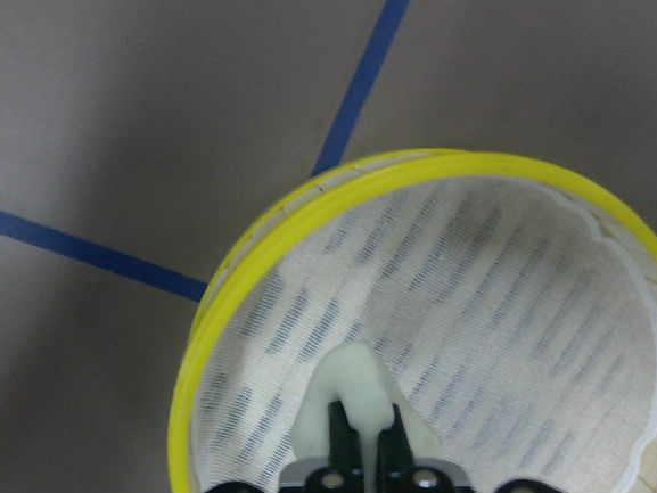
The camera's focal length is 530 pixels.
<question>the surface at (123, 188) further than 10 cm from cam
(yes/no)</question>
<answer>Yes</answer>
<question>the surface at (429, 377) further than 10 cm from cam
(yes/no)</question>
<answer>Yes</answer>
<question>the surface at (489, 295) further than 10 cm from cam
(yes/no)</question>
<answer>Yes</answer>
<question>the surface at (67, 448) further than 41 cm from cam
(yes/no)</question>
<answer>No</answer>
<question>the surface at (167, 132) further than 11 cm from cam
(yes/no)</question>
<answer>Yes</answer>
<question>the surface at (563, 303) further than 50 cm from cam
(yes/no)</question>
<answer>No</answer>
